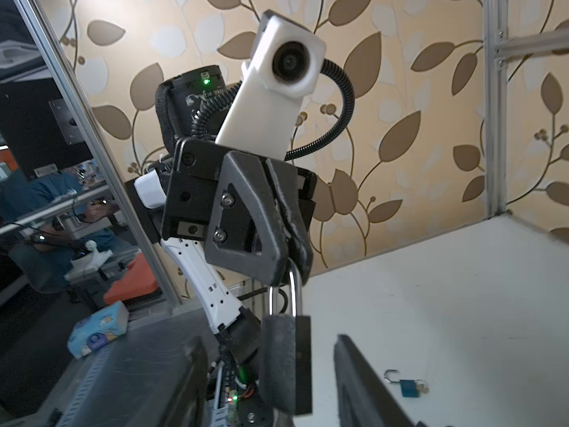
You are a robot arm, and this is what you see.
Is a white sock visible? Nope.
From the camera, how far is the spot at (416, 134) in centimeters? The distance between the lens and the spot at (416, 134) is 75.0 cm.
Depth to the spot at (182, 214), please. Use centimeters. The spot at (182, 214) lies at roughly 16.7 cm from the camera.
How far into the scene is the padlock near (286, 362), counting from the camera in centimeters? From the viewpoint of this photo, the padlock near (286, 362) is 9.7 cm away.
